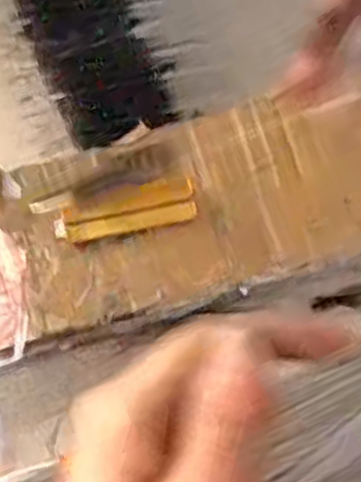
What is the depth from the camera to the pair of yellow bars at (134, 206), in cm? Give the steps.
Edge pixels: (54, 224), (194, 195)
Physical size across the line of sight: about 7.8 cm
Size in the image = sqrt((194 - 54)^2 + (224 - 195)^2) = 143 px
Focal length: about 710 px
Depth = focal length * physical size / size in the image = 710 * 7.8 / 143 = 38.7 cm
